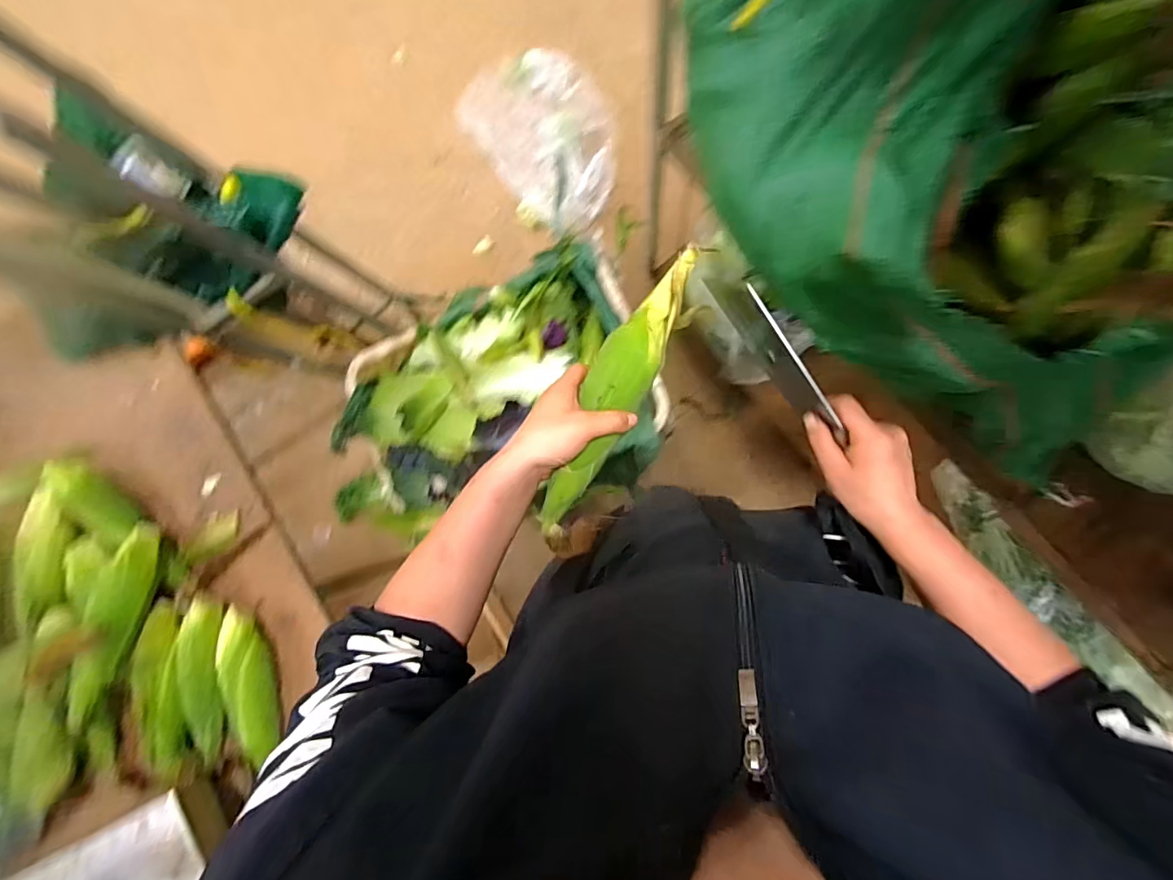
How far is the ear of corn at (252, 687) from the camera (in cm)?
75.3
